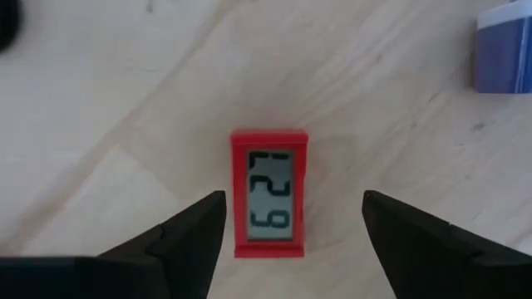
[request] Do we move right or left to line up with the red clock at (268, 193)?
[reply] left
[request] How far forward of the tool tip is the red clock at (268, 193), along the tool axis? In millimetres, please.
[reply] 13 millimetres
